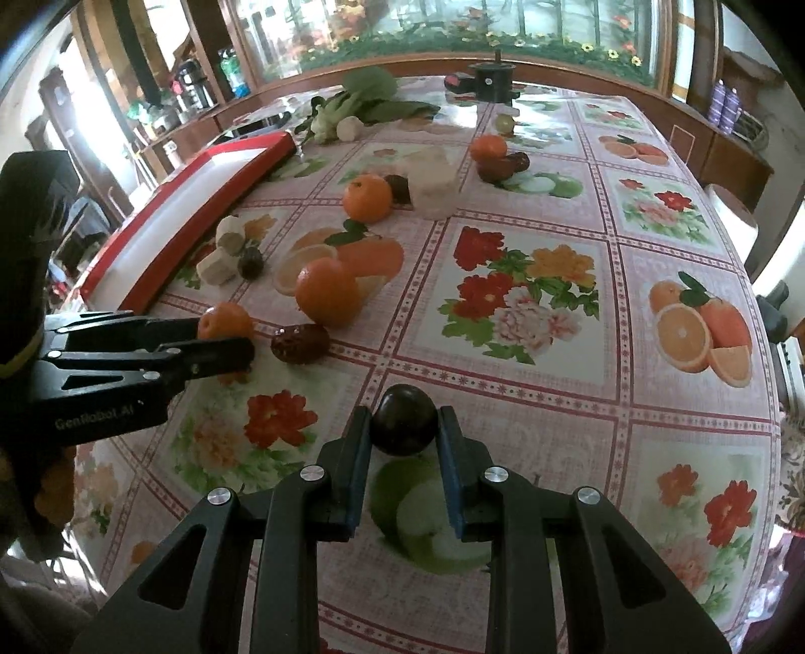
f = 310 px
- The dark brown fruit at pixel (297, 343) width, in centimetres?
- 2.0 centimetres
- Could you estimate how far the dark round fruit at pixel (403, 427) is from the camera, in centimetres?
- 11.0 centimetres
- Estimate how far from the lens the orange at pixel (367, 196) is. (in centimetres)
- 19.2 centimetres
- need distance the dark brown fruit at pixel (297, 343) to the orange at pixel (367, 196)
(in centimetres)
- 11.0 centimetres
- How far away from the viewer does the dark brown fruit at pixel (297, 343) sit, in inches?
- 5.9 inches
